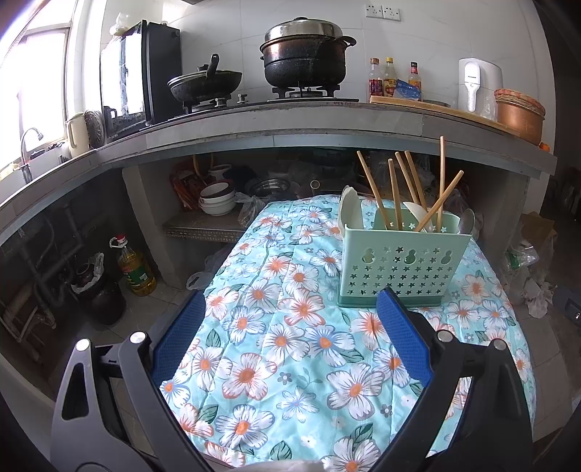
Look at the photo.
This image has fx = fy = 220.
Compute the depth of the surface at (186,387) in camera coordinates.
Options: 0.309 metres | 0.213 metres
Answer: 0.213 metres
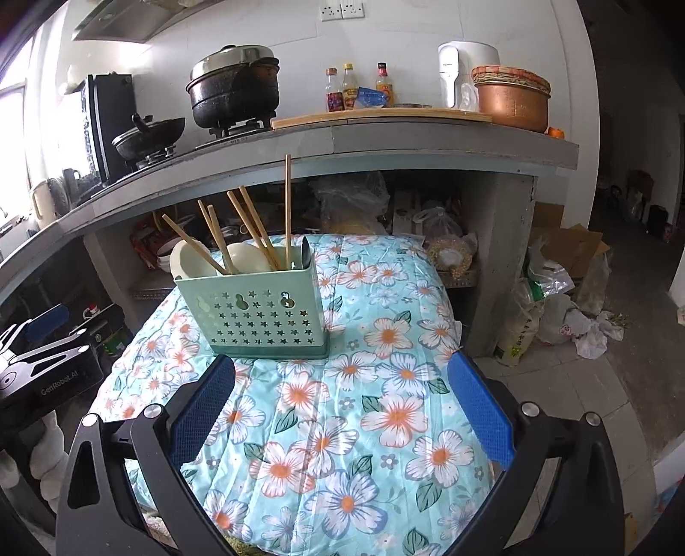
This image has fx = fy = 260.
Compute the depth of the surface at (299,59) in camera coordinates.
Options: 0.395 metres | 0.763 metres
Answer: 0.763 metres
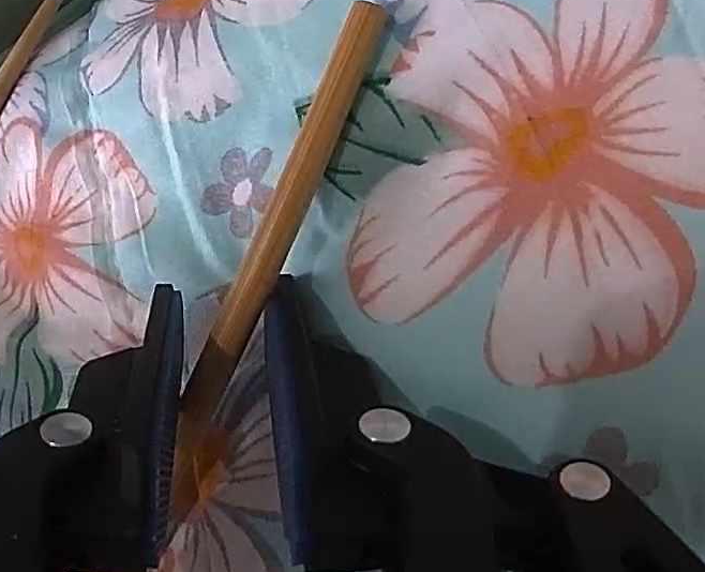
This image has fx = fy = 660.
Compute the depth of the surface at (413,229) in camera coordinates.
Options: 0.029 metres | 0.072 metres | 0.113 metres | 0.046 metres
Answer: 0.113 metres
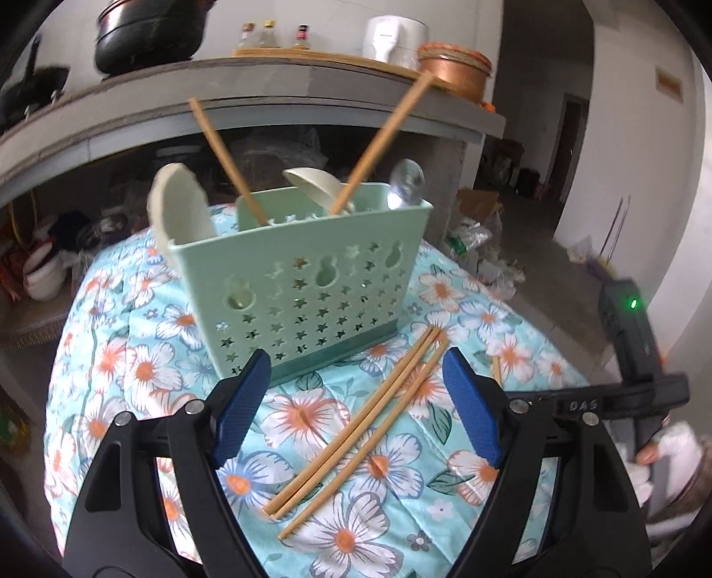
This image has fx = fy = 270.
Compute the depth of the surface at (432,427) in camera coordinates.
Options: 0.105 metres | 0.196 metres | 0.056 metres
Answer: 0.196 metres
